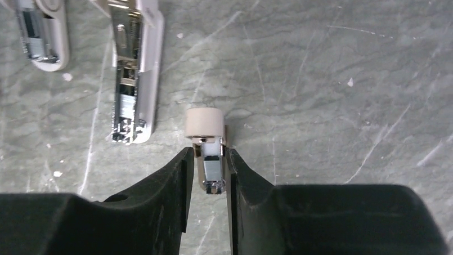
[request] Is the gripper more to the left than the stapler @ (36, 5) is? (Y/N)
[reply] N.
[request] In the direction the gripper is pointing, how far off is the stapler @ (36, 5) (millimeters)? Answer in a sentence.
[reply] The approach depth from the fingertips to the stapler @ (36, 5) is about 79 mm.
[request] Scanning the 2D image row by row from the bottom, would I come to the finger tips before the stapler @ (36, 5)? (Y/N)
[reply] Y.
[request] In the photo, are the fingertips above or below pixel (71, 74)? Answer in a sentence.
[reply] In the photo, the fingertips are below pixel (71, 74).
